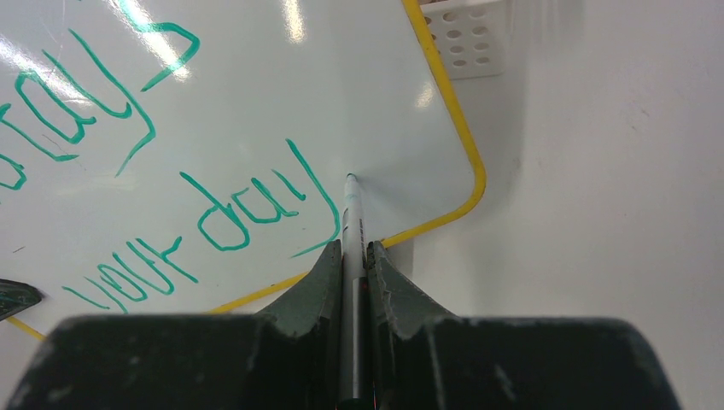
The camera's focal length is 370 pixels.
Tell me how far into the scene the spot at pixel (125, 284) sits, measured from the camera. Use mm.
Approx. 252 mm
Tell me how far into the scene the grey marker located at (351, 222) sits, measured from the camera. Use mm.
Approx. 154 mm
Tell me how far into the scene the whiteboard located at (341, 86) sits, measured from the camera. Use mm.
Approx. 173 mm
